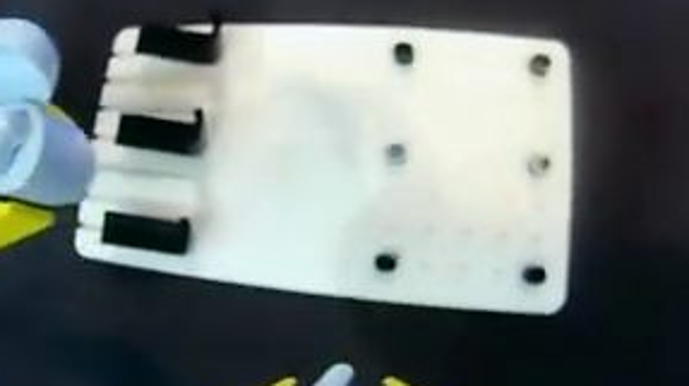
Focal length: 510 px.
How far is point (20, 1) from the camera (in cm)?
34.1
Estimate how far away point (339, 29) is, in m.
0.30
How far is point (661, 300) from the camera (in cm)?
25.4
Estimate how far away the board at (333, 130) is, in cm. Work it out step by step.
Physical size ≈ 15.7 cm
Opposite edges: (320, 293), (342, 28)
Size in the image = sqrt((342 - 320)^2 + (293 - 28)^2) = 266 px
Distance from the camera = focal length * physical size / size in the image = 510 * 15.7 / 266 = 30.1 cm
